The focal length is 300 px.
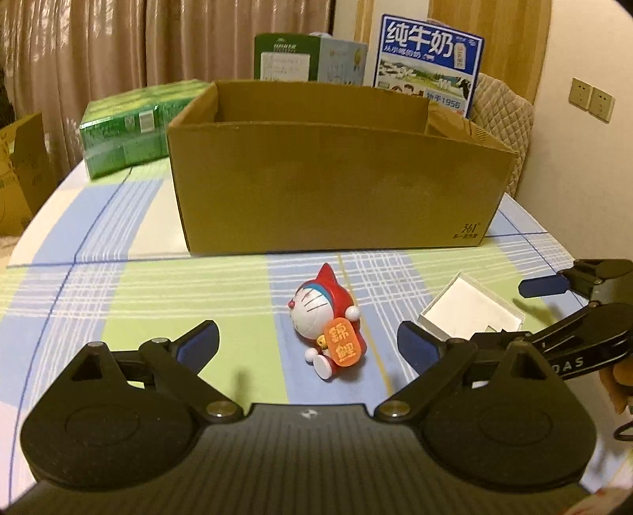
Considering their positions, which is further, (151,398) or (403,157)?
(403,157)

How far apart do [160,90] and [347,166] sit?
0.466 meters

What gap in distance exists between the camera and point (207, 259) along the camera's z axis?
27.3 centimetres

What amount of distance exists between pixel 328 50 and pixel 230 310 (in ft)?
1.383

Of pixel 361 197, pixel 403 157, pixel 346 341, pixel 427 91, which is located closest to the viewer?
pixel 346 341

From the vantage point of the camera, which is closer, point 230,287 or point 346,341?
point 346,341

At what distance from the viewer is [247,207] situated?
0.807 feet

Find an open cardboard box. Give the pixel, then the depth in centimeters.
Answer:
[336, 190], 24.5 centimeters

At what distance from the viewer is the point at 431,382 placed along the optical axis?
0.228 feet

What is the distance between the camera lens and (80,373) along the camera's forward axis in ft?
0.210

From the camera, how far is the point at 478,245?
32.0cm

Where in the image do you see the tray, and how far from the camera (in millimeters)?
[471,307], 245 millimeters

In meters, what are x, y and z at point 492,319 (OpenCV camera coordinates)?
(0.174, 0.064, 0.235)

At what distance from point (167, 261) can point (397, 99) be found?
0.379 m

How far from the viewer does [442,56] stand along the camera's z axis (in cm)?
46.6

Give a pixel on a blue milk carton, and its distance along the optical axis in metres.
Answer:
(427, 63), 0.491 metres

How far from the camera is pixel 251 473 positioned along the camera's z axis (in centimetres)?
4.1

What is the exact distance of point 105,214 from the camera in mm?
312

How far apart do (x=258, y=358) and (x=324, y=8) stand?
148.3 centimetres

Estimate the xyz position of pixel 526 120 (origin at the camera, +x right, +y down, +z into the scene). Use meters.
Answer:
(0.672, -0.406, 0.656)
